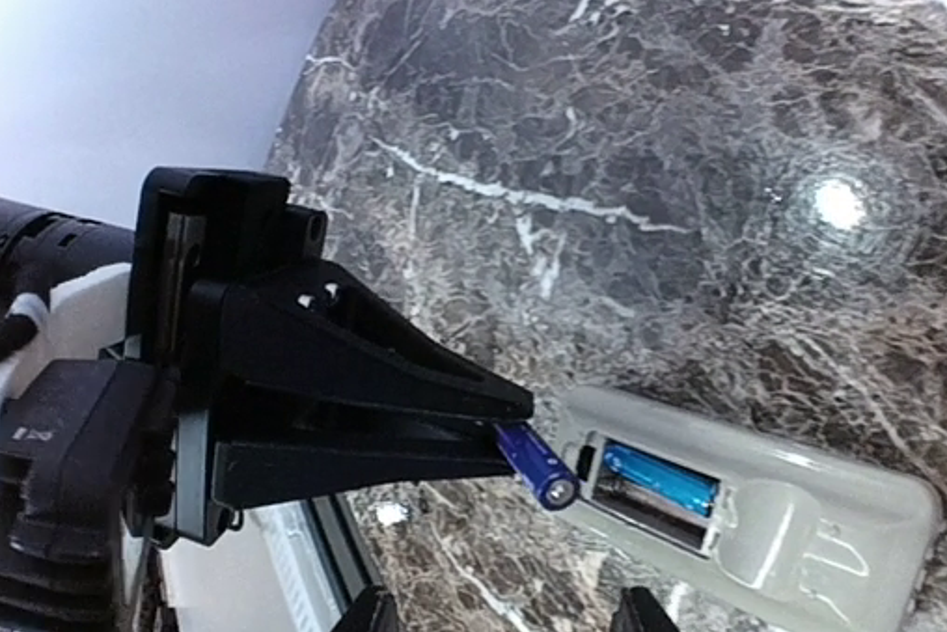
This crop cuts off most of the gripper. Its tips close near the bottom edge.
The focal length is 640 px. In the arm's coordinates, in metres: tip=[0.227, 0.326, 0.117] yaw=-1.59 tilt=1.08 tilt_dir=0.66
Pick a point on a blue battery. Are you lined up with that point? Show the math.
Blue battery: pixel (685, 487)
Where the gripper would land if lowered straight down: (762, 556)
Error right in the image ≈ -0.026 m
Error up in the image ≈ 0.019 m
Image right, in the arm's axes = (cos(yaw), sin(yaw)) = (cos(-1.59), sin(-1.59)) = (-0.019, -1.000)
Image up, in the arm's axes = (-sin(yaw), cos(yaw)) = (1.000, -0.019)
Move = error right × image right + error up × image up = -0.026 × (-0.019, -1.000) + 0.019 × (1.000, -0.019) = (0.019, 0.026) m
Target = tip + move = (0.227, 0.326) + (0.019, 0.026) = (0.246, 0.352) m
Length of the move = √(0.019² + 0.026²) = 0.032 m
Lined up (within 0.02 m)? 0.032 ≥ 0.02, so no
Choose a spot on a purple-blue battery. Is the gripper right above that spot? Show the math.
Purple-blue battery: pixel (545, 472)
Where the gripper would land if lowered straight down: (762, 556)
Error right in the image ≈ -0.027 m
Error up in the image ≈ 0.025 m
Image right, in the arm's axes = (cos(yaw), sin(yaw)) = (cos(-1.59), sin(-1.59)) = (-0.019, -1.000)
Image up, in the arm's axes = (-sin(yaw), cos(yaw)) = (1.000, -0.019)
Move = error right × image right + error up × image up = -0.027 × (-0.019, -1.000) + 0.025 × (1.000, -0.019) = (0.026, 0.027) m
Target = tip + move = (0.227, 0.326) + (0.026, 0.027) = (0.253, 0.353) m
Length of the move = √(0.026² + 0.027²) = 0.037 m
Lined up (within 0.02 m)? 0.037 ≥ 0.02, so no
